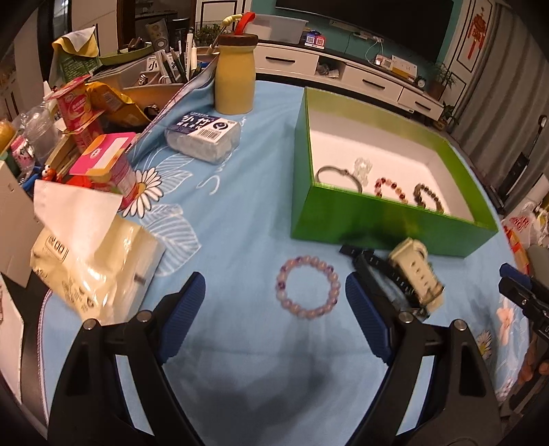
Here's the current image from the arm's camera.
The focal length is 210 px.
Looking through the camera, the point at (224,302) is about 15 cm away.
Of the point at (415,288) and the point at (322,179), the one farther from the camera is the point at (322,179).
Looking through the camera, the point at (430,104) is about 146 cm away.
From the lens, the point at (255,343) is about 14 cm away.
